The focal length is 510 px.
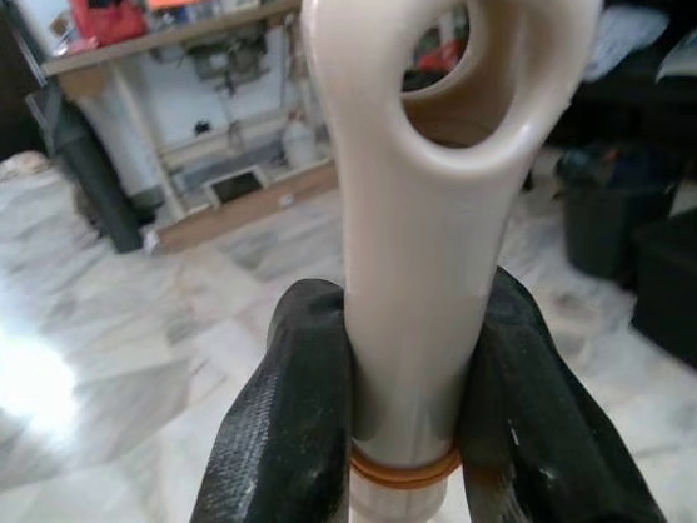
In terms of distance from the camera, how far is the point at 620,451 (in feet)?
0.20

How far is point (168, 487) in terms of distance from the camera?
3.455 ft

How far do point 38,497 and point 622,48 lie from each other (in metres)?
1.72

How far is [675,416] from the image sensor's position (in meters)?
0.94

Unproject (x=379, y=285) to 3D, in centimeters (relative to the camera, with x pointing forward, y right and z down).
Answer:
(6.7, 0.4, 0.3)

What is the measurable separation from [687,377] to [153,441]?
45.73 inches

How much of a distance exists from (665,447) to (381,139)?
42.53 inches

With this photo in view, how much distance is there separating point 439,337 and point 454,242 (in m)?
0.01

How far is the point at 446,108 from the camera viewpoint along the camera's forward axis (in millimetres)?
68

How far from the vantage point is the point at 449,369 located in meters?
0.07

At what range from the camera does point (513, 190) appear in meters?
0.06

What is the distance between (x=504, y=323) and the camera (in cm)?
7.6

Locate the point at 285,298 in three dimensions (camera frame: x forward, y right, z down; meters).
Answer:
(0.103, -0.012, 0.007)

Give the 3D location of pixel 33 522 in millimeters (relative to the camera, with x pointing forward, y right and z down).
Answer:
(1049, -647, 536)

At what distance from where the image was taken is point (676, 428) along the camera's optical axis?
0.92 m

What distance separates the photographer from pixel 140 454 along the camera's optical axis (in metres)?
1.14

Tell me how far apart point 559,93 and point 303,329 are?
46 mm

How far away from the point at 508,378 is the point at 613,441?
14mm
